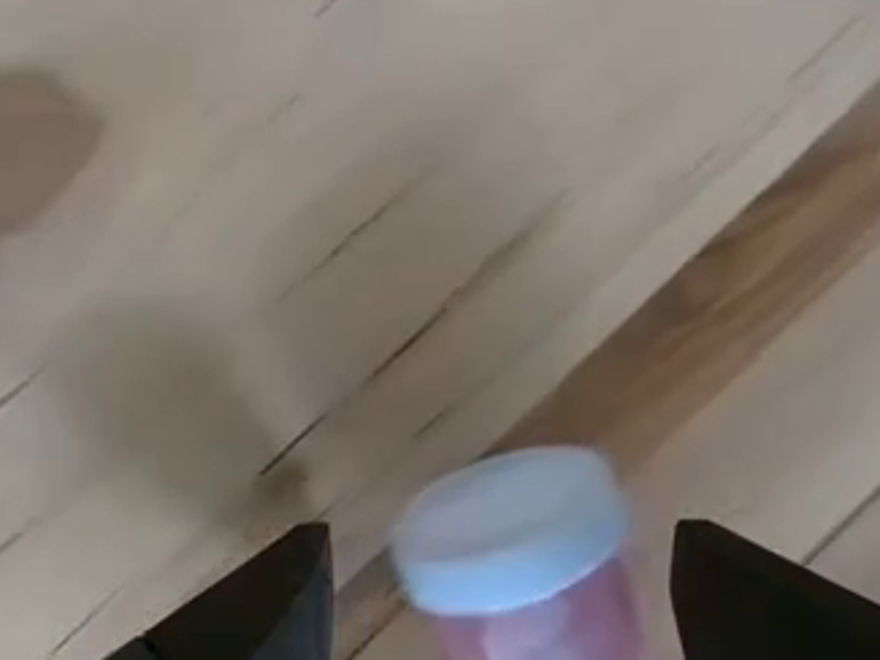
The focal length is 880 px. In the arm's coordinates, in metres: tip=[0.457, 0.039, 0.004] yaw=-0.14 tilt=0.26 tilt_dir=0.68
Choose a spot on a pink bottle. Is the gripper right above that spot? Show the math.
Pink bottle: pixel (510, 531)
Going straight down, the gripper lands at: (520, 556)
Offset right in the picture ≈ -0.002 m
Offset up in the picture ≈ 0.004 m
Picture right, in the arm's axes = (cos(yaw), sin(yaw)) = (cos(-0.14), sin(-0.14)) = (0.990, -0.140)
Picture up, in the arm's axes = (-sin(yaw), cos(yaw)) = (0.140, 0.990)
Move = offset right × picture right + offset up × picture up = -0.002 × (0.990, -0.140) + 0.004 × (0.140, 0.990) = (-0.001, 0.004) m
Target = tip + move = (0.457, 0.039) + (-0.001, 0.004) = (0.456, 0.043) m
Distance to move = √((-0.001)² + 0.004²) = 0.004 m
Lined up (within 0.02 m)? 0.004 < 0.02, so yes
